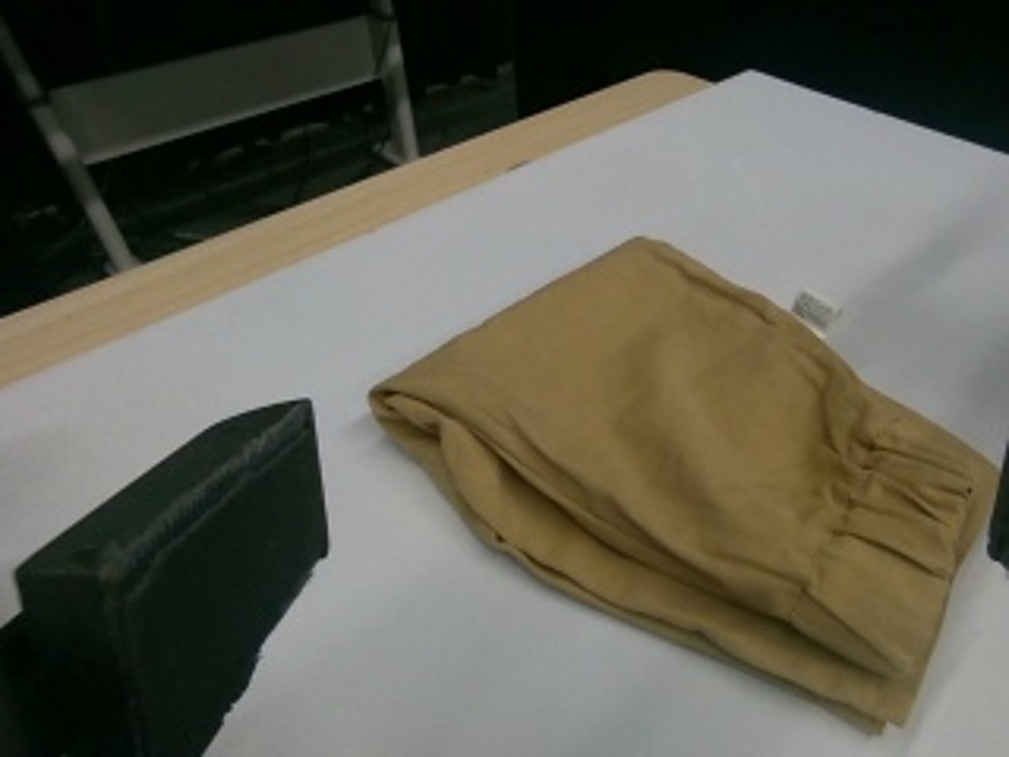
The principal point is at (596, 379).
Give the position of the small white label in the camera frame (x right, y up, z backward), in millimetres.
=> (101, 35, -316)
